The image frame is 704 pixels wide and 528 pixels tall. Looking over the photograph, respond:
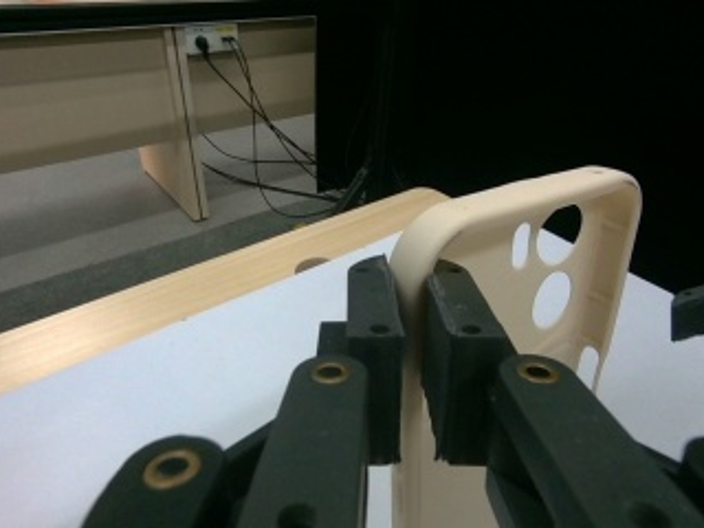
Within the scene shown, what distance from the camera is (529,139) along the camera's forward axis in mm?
1140

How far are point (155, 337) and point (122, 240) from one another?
1.489 m

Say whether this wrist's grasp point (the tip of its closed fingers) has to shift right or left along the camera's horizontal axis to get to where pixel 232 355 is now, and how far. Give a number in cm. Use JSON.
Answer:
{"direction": "left", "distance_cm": 10.8}

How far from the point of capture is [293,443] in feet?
0.184

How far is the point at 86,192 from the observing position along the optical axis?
78.95 inches

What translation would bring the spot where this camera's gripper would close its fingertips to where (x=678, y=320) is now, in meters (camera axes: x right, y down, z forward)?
(0.147, 0.020, 0.114)

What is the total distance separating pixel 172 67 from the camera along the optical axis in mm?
1494

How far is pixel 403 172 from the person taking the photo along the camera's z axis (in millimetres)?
1548

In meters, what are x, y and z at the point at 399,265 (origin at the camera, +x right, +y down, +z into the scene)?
(0.011, 0.000, 0.106)

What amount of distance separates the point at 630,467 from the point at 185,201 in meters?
1.926

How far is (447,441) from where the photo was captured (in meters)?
0.078

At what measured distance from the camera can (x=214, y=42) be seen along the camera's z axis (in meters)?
1.496

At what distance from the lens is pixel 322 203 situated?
78.08 inches

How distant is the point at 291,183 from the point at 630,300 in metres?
1.777

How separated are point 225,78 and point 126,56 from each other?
0.298m

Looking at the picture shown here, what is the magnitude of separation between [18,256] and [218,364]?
1623 millimetres

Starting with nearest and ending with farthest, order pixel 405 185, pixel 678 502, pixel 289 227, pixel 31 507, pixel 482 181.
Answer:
pixel 678 502 < pixel 31 507 < pixel 482 181 < pixel 405 185 < pixel 289 227

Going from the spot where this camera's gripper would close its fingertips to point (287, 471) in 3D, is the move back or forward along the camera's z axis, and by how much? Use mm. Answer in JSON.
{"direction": "back", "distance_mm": 62}

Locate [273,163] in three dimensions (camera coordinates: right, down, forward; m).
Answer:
(-0.365, -0.471, 2.257)

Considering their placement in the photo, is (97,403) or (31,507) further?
(97,403)

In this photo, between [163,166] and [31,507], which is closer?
[31,507]

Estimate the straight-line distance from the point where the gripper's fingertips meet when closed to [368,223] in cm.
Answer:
49.2

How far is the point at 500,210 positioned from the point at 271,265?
431 millimetres

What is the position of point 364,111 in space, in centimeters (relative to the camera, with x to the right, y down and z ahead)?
(4.0, -48.8, 152.1)

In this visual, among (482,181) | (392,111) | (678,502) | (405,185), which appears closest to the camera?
(678,502)

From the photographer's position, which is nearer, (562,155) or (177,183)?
(562,155)

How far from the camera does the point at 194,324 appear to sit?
16.22 inches
